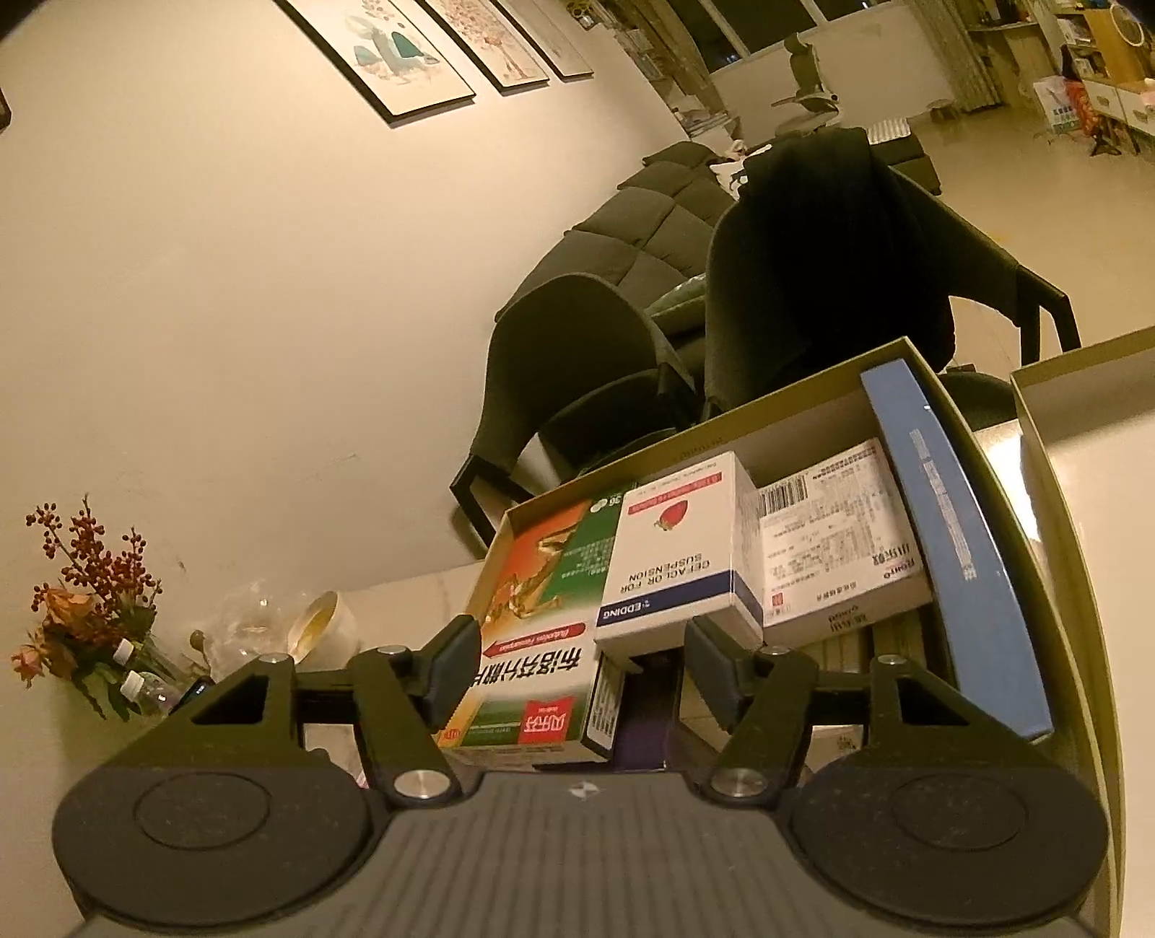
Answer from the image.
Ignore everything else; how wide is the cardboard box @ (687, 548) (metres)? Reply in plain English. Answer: Around 0.062 m, I'd say.
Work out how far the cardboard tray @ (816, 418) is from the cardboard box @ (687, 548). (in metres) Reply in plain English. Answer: Approximately 0.090 m.
